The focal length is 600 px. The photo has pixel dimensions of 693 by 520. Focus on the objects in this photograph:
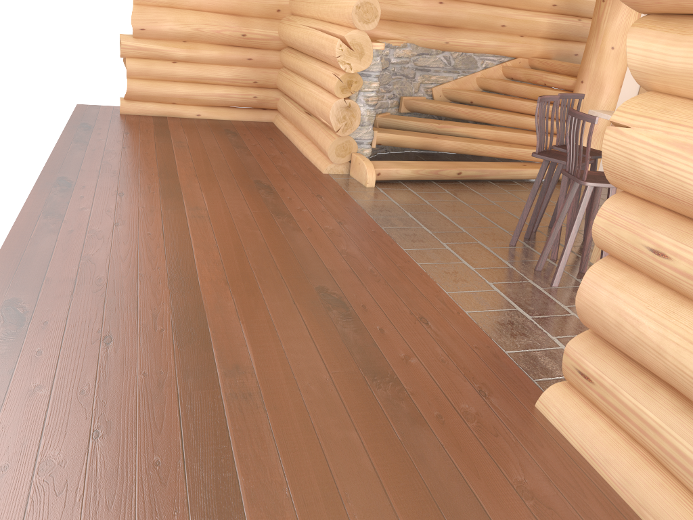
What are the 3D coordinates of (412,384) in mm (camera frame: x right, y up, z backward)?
(357, -672, -3248)

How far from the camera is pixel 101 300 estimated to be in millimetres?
3731

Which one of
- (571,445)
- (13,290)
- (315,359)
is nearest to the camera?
(571,445)

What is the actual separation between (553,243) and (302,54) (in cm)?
486

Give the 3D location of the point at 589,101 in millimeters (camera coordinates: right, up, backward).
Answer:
(3091, 2022, -7647)

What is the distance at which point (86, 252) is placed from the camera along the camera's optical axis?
4369 mm

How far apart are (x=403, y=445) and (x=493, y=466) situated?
0.42 m

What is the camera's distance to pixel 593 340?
3.00 m

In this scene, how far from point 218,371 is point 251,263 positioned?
4.75 ft

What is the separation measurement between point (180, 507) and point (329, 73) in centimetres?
564

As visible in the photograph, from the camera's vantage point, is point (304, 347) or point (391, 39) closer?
point (304, 347)

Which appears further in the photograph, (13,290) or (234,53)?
(234,53)

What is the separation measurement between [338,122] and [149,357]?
4.25 meters

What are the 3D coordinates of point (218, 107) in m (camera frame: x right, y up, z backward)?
(-2.02, 2.42, -9.50)

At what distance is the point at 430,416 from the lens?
118 inches

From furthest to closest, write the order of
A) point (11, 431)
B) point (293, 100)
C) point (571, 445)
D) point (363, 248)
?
point (293, 100), point (363, 248), point (571, 445), point (11, 431)

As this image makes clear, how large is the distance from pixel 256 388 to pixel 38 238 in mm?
2481

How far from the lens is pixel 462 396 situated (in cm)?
319

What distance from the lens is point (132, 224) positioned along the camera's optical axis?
196 inches

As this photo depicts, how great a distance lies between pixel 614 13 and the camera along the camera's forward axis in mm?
7212

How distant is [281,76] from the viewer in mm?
9240

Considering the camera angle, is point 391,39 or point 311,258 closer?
point 311,258

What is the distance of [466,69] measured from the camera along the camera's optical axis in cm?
848
